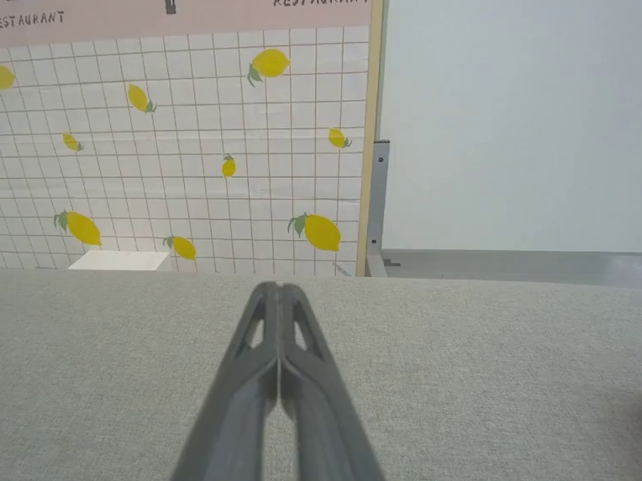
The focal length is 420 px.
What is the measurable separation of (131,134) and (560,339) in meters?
0.860

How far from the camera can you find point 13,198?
947mm

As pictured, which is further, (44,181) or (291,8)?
(44,181)

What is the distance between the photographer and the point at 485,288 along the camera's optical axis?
44.6cm

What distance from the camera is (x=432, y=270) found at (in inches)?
46.33

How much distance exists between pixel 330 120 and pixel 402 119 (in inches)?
9.01

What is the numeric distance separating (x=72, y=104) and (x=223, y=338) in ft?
2.590

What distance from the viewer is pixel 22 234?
992 mm

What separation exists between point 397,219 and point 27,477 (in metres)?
0.993

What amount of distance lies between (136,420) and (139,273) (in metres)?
0.238

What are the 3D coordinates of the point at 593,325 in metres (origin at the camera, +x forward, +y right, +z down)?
(0.380, 0.230, 0.073)

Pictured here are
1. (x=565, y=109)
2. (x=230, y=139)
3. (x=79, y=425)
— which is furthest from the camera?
(x=565, y=109)

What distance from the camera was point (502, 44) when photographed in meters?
0.938

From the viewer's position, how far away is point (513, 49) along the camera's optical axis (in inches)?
37.08

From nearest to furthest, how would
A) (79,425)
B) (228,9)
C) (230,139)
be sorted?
(79,425) < (228,9) < (230,139)

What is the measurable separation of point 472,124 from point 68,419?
0.992 m

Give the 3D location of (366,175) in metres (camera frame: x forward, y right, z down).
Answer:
(0.901, 0.094, -0.137)

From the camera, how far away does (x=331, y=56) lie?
31.87 inches

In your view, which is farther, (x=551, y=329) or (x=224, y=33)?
(x=224, y=33)

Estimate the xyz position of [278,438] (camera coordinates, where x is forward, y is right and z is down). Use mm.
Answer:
(234, -24, 115)

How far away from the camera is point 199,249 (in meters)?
0.988

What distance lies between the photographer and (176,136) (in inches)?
34.49

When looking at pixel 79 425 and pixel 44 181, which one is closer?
pixel 79 425
